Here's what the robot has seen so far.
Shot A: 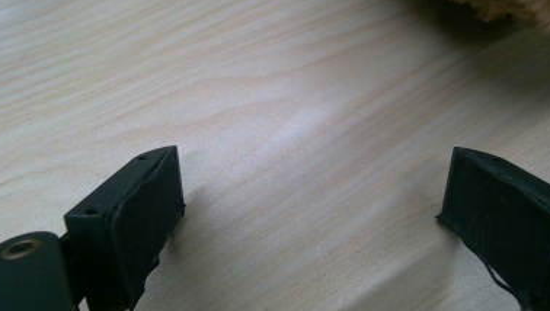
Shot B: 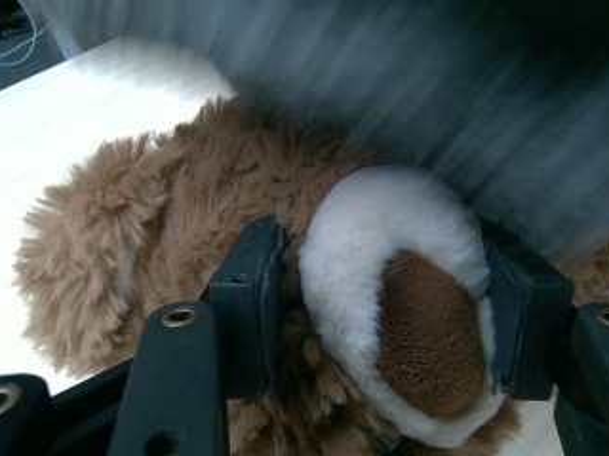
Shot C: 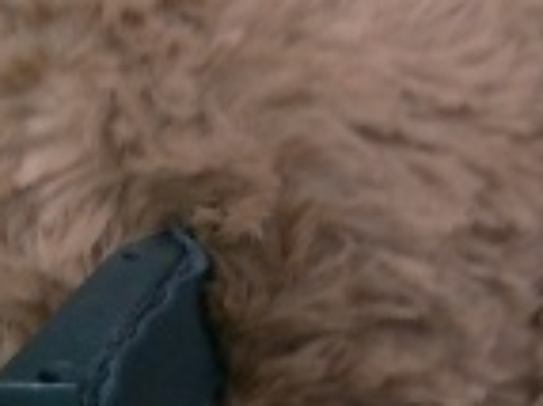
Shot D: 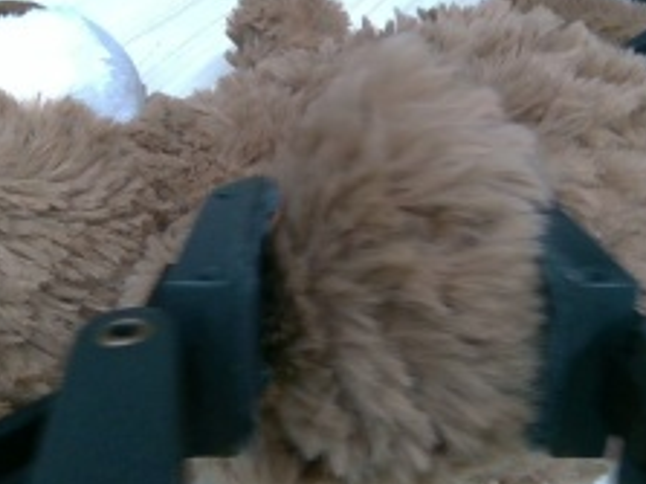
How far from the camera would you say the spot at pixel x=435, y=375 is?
8.7 cm
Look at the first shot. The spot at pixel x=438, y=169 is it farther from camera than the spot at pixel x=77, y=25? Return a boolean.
False
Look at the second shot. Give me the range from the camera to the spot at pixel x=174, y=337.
6.4 cm
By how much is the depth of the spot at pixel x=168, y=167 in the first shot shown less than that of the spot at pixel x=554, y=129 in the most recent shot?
4.2 cm
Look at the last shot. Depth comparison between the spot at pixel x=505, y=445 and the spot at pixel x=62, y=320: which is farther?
The spot at pixel x=62, y=320
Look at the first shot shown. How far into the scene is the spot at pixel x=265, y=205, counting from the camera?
10.4 cm
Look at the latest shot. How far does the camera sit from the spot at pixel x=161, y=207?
12.7 cm
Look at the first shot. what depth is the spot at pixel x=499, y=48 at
12.9 cm
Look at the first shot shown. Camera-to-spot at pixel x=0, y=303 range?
4.8 cm
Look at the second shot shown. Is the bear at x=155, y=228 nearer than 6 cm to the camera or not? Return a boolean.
False
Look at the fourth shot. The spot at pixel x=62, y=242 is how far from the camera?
11.5 cm
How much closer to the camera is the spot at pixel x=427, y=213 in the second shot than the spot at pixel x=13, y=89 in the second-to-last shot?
3.5 cm
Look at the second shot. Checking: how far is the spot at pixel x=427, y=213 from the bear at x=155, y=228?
5.9 cm
